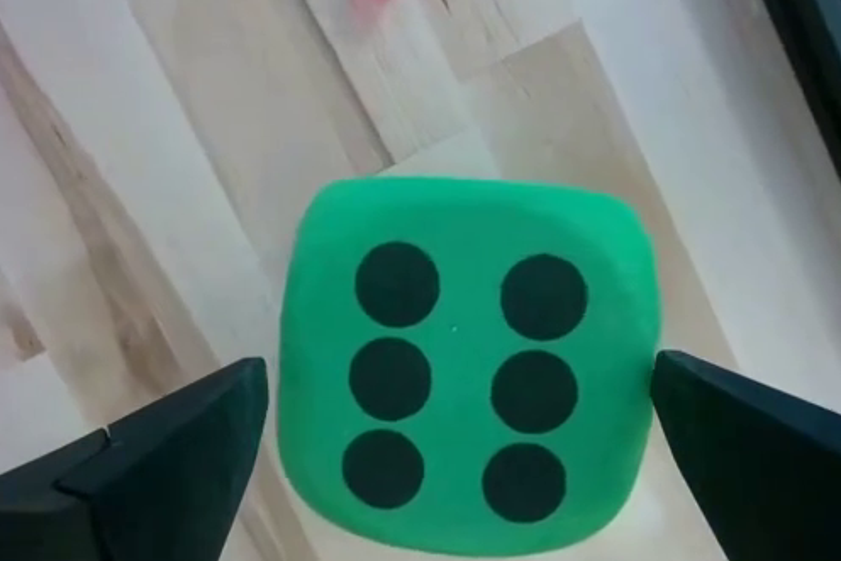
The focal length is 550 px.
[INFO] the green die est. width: 7.1 centimetres
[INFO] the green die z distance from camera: 10.5 centimetres
